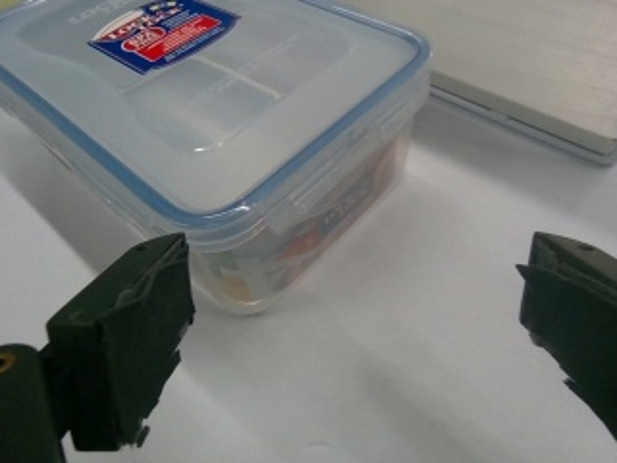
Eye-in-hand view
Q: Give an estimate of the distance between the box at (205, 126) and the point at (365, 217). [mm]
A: 88 millimeters
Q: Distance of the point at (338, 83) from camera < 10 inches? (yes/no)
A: Yes
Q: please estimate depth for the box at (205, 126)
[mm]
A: 140 millimeters
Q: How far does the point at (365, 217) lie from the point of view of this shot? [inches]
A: 7.8 inches
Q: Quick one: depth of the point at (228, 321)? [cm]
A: 17.2 centimeters
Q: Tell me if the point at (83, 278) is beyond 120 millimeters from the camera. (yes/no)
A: Yes
